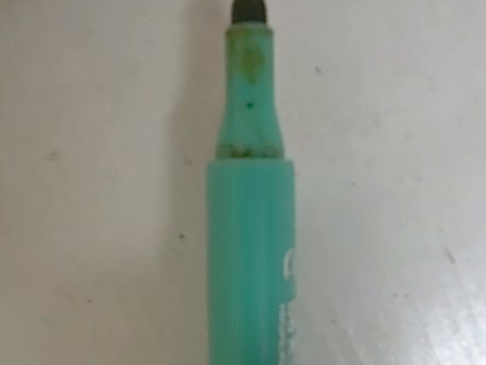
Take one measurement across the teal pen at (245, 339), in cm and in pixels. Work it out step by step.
Real size ≈ 1.3 cm
Opposite edges: (209, 340), (290, 339)
Size in pixels = sqrt((290 - 209)^2 + (340 - 339)^2) = 81 px
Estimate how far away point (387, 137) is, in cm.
9.4
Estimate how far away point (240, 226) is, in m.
0.075
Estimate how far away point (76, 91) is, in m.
0.098
